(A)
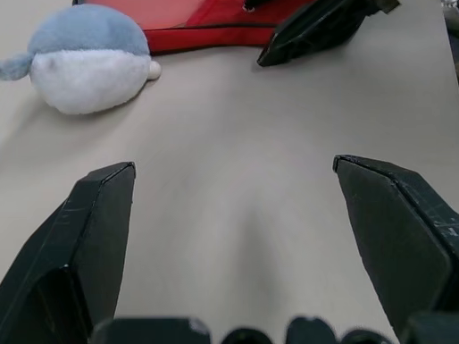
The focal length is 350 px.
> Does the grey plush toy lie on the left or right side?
Left.
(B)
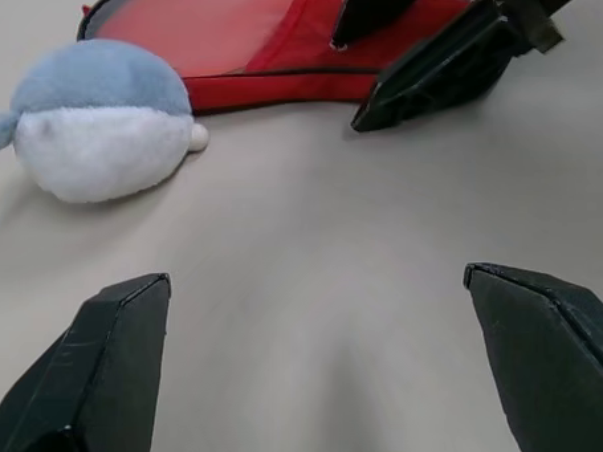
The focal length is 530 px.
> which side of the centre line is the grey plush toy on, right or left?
Left.
